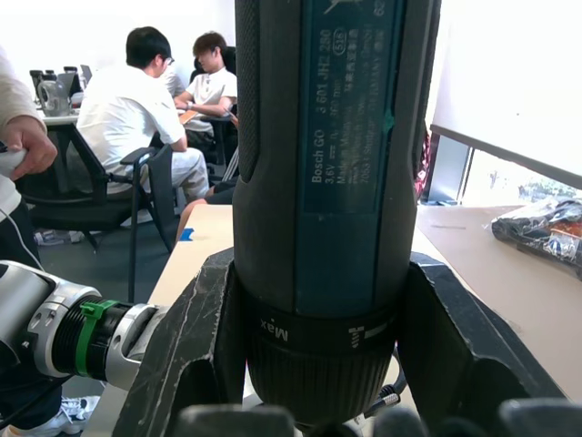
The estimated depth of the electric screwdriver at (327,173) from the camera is 2.4 inches.
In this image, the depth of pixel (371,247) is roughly 2.5 inches.
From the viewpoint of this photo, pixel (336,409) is 3.1 inches away.
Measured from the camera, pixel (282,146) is 2.4 inches away.
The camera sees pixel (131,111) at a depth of 60.2 inches.
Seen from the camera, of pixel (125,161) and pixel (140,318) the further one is pixel (125,161).
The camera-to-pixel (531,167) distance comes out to 36.9 inches.
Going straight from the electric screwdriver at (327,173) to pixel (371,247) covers 0.6 inches.
